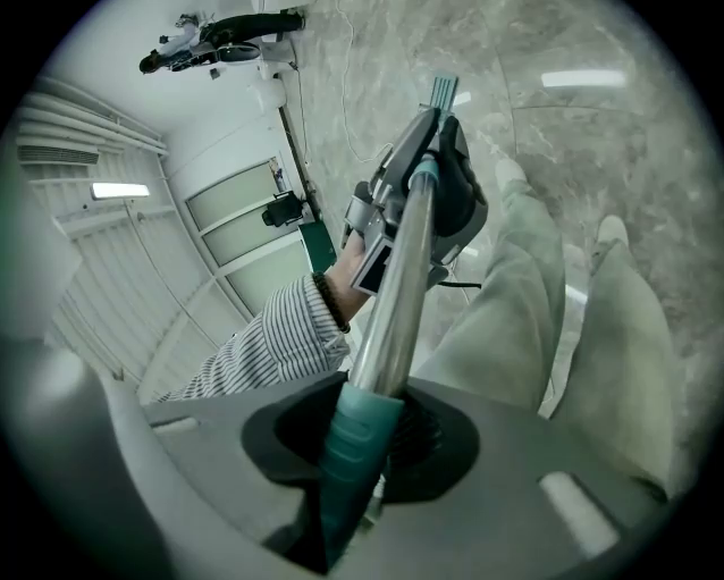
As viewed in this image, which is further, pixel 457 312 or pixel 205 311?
pixel 205 311

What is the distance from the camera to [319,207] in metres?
3.075

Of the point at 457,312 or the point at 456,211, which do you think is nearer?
the point at 456,211

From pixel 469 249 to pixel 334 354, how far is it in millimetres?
819

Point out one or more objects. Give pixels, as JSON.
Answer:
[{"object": "ribbed teal grip", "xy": [353, 436]}]

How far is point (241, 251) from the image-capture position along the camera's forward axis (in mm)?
3330

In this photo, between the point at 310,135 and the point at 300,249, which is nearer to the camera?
the point at 310,135

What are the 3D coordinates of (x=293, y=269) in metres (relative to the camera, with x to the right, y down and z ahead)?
(-1.645, -0.489, 3.935)

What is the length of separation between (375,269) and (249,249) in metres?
4.201

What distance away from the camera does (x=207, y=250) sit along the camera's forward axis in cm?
296.1

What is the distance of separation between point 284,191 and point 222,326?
3073 mm

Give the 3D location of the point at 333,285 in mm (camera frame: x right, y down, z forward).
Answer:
(-31, -5, 181)

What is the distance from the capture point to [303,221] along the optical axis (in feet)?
11.028

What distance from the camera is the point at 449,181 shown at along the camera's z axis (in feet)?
0.399

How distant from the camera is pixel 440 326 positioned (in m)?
1.217

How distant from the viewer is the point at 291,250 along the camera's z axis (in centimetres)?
372.9

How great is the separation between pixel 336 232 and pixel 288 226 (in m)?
1.444

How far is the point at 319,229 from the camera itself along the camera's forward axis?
3.295 metres
